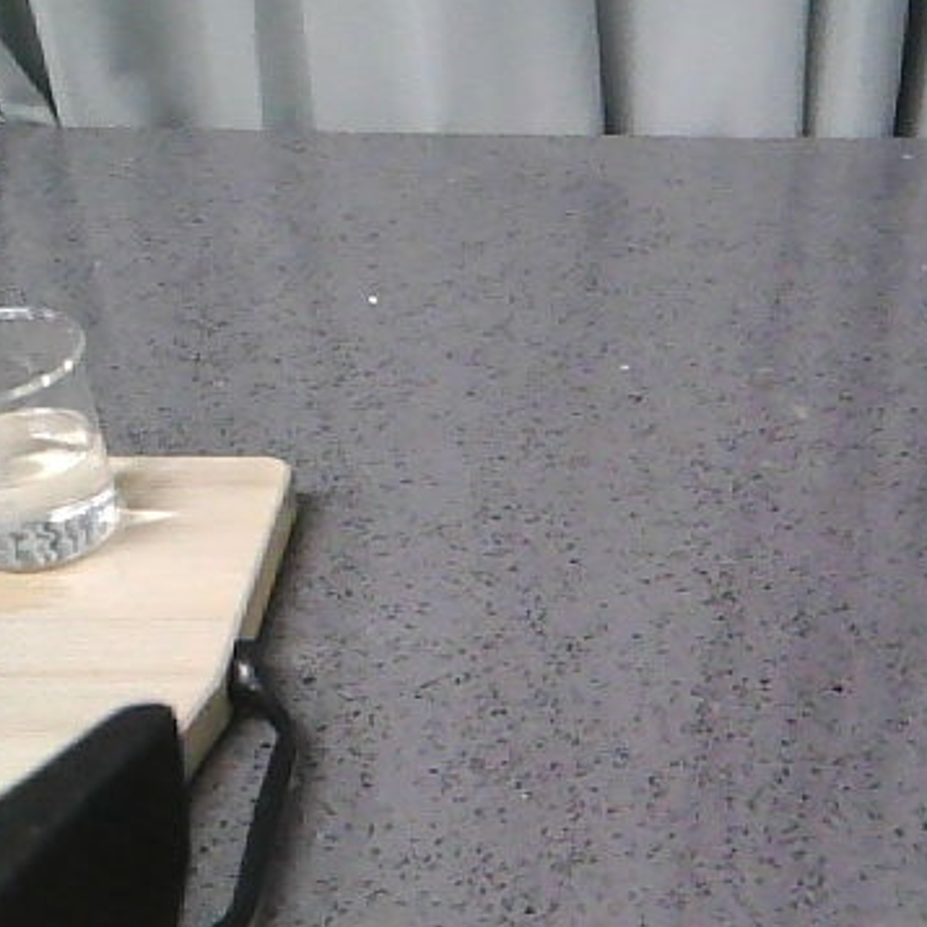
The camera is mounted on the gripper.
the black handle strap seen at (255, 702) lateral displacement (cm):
9.8 left
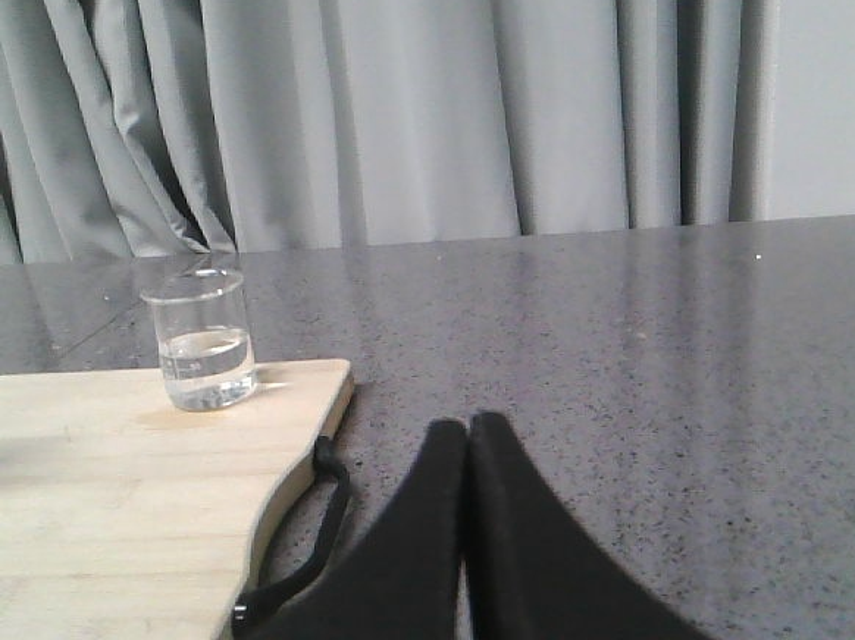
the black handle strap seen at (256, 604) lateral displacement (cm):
7.0 left
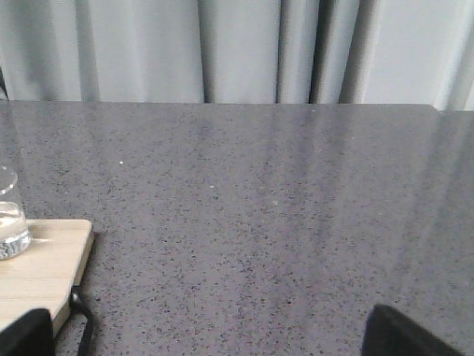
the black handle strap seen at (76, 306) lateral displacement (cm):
9.9 left
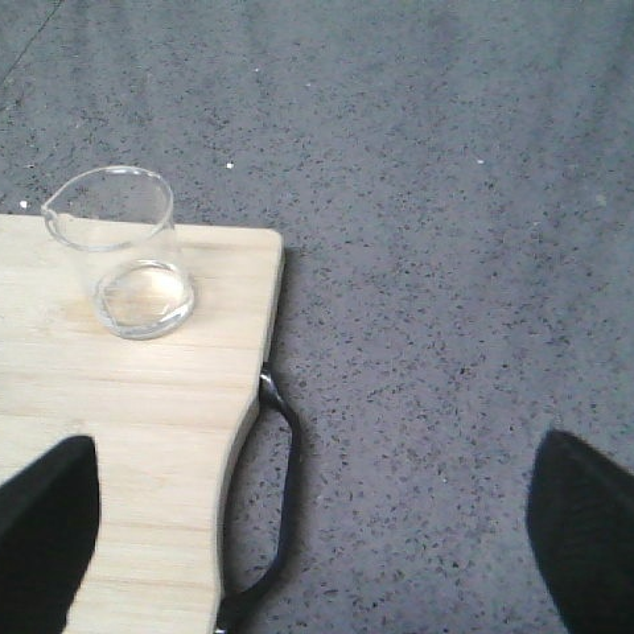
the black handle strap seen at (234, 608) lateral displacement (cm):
3.0 left
